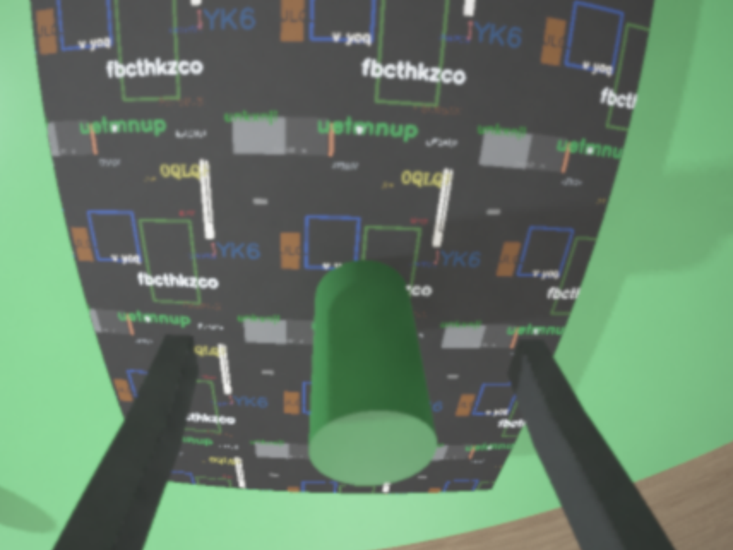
[request] After going 60mm forward, am I still short of the book? Return JSON.
[reply] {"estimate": false}
[request] How far must you still advance to be level with the point at column 293, row 358 in mm? Return JSON.
[reply] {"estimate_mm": 35}
[request] left or right of the jaws: the point at column 119, row 172
Return JSON.
[reply] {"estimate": "left"}
[request] Are my fingertips within 280mm of the point at column 697, row 107? Return JSON.
[reply] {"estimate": true}
[request] Tell me whether the point at column 293, row 358 is left or right of the end effector. Return JSON.
[reply] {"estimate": "left"}
[request] For this frame, decide whether the end effector is aligned with the book to within 27mm. Return JSON.
[reply] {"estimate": false}
[request] Work out how far the gripper fingertips are from the cylinder. Give it in mm. Return JSON.
[reply] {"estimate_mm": 10}
[request] would 20mm of forward travel leave the gripper short of the point at column 119, row 172
Return JSON.
[reply] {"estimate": true}
